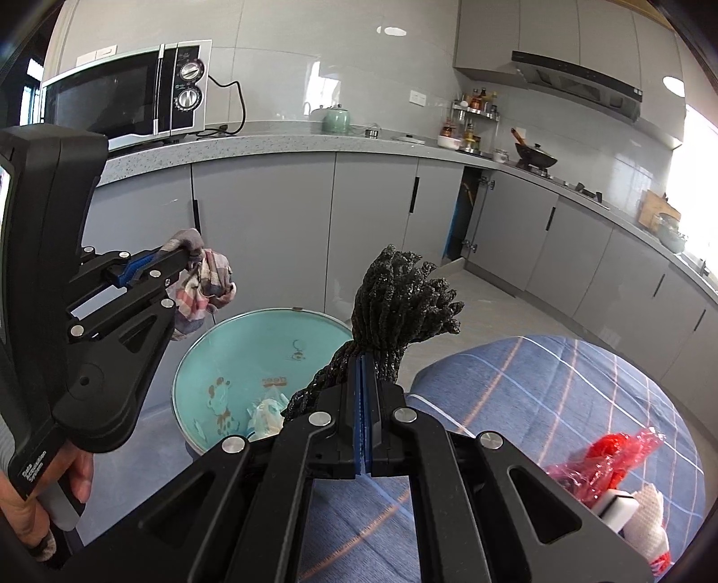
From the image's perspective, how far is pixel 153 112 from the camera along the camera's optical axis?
41.0cm

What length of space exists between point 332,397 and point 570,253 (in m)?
1.77

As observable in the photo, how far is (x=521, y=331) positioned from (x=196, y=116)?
172.5 centimetres

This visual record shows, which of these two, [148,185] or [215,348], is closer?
[215,348]

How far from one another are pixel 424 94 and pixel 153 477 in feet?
8.03

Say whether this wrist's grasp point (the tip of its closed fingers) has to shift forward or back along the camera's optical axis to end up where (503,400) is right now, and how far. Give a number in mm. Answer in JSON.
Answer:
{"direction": "forward", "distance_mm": 115}

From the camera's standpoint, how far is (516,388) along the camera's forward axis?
10.17 inches

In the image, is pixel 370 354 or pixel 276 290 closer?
pixel 370 354

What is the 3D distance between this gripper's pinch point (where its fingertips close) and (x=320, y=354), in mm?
263

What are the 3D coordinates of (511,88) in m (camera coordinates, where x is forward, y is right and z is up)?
(1.511, 1.264, 1.669)

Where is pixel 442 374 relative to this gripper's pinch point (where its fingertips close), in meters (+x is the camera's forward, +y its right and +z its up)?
(0.146, 0.091, -0.049)

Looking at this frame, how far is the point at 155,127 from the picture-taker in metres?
0.42

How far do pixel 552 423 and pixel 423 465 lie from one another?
27.4 centimetres

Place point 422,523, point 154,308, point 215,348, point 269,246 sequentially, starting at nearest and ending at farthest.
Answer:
1. point 422,523
2. point 154,308
3. point 215,348
4. point 269,246

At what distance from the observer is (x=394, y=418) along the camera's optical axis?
7.6cm

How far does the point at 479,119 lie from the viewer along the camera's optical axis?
184.1 centimetres

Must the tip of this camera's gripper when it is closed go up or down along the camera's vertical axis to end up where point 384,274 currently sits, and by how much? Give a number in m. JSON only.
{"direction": "up", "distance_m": 0.046}

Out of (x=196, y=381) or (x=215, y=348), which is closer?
(x=196, y=381)

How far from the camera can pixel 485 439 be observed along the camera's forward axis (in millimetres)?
64

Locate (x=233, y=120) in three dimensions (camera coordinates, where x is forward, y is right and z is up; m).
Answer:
(0.932, -0.525, 0.744)

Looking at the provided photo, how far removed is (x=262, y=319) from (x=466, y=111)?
7.409 feet

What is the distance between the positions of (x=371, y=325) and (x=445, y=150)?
3.757 feet

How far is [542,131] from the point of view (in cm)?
149.6

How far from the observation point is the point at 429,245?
1.34 metres

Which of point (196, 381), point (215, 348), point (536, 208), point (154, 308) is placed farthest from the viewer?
point (536, 208)

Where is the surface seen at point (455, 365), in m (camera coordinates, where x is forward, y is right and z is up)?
(0.287, 0.111, -0.079)

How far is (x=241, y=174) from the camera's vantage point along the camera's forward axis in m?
0.57
